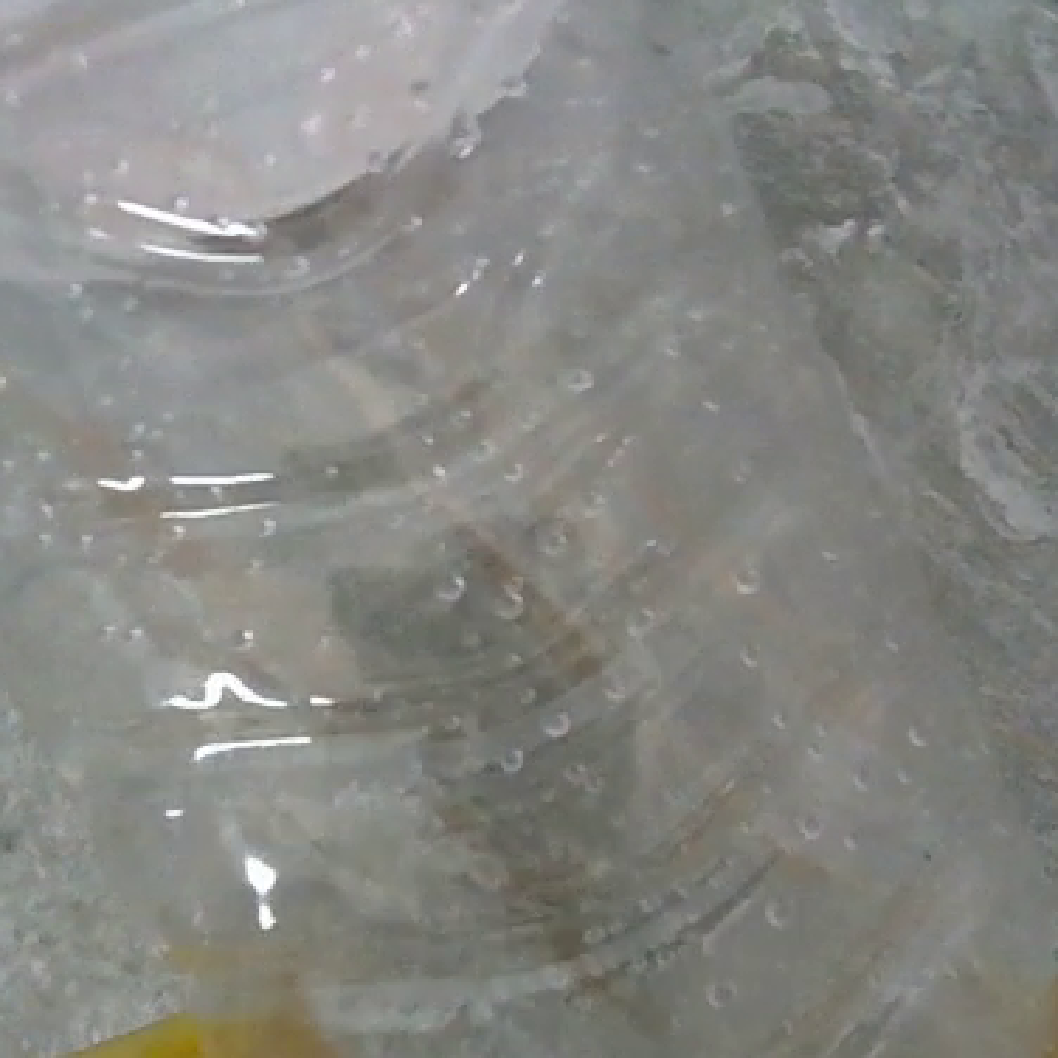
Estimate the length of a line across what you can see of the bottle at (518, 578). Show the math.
Real span ≈ 9.5 cm
Opposite edges: (78, 784), (851, 424)
Apparent span = √((851 − 78)² + (784 − 424)²) = 853 px
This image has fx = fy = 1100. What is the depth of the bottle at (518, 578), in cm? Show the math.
Distance from the camera = focal length × real span / apparent span = 1100 × 9.5 / 853 = 12.3 cm
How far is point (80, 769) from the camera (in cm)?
11.4
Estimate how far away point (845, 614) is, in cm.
13.0
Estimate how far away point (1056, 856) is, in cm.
13.4
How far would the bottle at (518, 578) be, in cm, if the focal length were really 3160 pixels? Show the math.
Distance from the camera = focal length × real span / apparent span = 3160 × 9.5 / 853 = 35.2 cm
